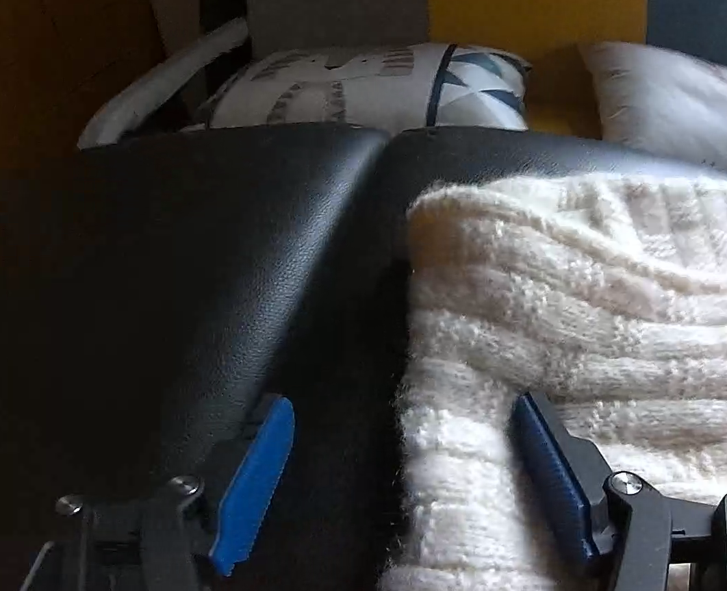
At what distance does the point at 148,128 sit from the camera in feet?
1.823

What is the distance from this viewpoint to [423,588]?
72mm

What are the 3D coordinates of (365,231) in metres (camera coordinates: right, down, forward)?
(0.001, -0.031, 0.200)

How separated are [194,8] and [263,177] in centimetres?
114.4

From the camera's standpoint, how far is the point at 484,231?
119mm

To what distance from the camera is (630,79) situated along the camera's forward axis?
436 mm

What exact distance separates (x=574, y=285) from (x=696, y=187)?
0.345 ft

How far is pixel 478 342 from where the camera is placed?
111mm

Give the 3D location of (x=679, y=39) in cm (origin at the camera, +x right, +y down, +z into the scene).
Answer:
(52.2, -43.4, 45.6)

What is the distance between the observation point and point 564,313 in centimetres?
11.1

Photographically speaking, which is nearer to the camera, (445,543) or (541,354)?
(445,543)

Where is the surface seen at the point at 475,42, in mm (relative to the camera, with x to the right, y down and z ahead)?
(185, -435, 609)

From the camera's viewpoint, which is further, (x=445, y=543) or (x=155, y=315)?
(x=155, y=315)

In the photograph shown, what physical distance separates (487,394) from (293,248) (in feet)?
0.409

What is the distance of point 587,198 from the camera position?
14.8 centimetres

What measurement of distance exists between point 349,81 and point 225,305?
43.6 centimetres

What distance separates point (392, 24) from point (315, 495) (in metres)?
0.750

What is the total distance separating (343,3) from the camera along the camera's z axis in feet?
2.082

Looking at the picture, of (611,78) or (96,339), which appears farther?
(611,78)

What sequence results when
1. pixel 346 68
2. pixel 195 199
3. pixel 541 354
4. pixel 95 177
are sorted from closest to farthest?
pixel 541 354
pixel 195 199
pixel 95 177
pixel 346 68

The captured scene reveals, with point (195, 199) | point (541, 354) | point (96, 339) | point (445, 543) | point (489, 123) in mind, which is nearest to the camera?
point (445, 543)

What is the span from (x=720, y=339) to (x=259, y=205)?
0.225m

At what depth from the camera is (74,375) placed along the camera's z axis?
17.2 centimetres
